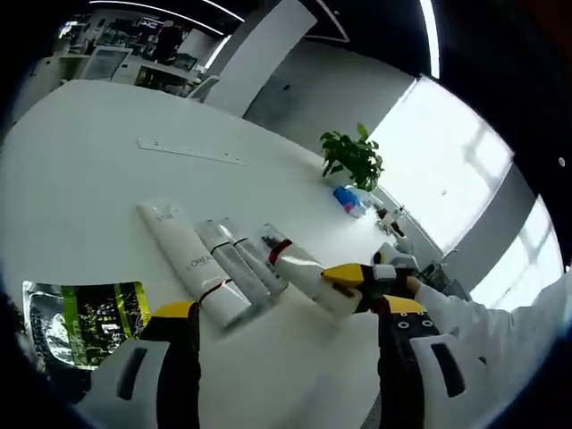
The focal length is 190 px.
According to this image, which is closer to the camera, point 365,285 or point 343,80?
point 365,285

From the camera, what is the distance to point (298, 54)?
2.754 m

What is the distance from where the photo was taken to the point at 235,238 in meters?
0.234

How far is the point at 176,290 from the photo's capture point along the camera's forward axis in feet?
0.522

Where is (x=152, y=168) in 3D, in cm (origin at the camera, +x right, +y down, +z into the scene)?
(-23.7, -8.0, 25.9)

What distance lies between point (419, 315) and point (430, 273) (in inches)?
86.27

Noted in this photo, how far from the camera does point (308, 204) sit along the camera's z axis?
56.2cm

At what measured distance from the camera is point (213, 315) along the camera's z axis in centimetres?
14.4

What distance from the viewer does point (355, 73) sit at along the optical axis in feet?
7.341

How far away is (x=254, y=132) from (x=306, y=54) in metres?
3.280

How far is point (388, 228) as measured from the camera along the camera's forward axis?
1.060m

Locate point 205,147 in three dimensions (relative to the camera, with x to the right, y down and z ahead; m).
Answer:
(-0.217, -0.171, 0.433)

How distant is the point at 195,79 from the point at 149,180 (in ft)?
7.928

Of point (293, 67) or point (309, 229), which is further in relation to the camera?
point (293, 67)

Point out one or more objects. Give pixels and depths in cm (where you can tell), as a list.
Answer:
- white sleeve [483,308]
- flat white strip [188,152]: 36.9 cm
- potted plant [355,156]: 86.1 cm
- white table [98,179]

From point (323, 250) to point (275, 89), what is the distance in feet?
11.935

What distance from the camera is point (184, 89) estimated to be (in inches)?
86.98

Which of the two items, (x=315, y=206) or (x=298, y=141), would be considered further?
(x=298, y=141)
